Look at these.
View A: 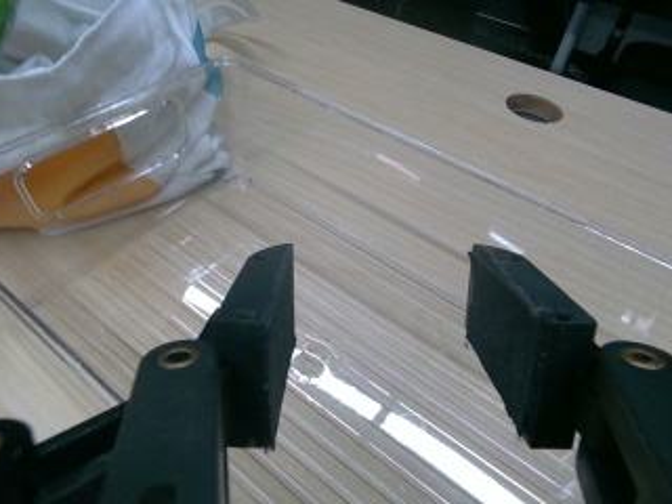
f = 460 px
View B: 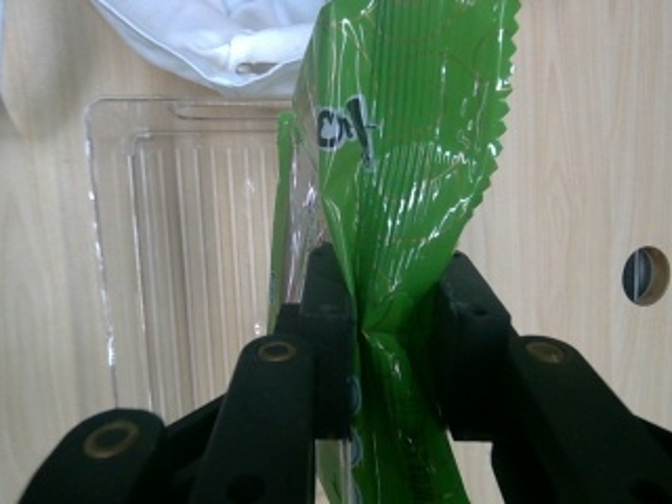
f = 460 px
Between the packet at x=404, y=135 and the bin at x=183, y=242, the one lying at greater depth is the bin.
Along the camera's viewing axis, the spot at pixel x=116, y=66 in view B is 27.2 cm out.
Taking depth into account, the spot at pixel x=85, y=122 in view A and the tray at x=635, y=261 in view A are 30.7 cm apart.
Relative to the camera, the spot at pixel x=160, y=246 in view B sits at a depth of 28.5 cm.
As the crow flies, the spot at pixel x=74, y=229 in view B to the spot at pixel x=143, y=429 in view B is 25.5 cm.
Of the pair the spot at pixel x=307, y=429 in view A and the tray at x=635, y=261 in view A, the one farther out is the tray at x=635, y=261 in view A.
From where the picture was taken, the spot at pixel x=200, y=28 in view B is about 22.4 cm away.
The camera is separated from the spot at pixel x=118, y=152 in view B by 27.5 cm.
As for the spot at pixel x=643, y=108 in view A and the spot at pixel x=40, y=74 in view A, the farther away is the spot at pixel x=643, y=108 in view A.
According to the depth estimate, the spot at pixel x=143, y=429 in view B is 5.8 cm from the camera.
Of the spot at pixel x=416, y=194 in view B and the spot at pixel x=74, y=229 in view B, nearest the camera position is the spot at pixel x=416, y=194 in view B.
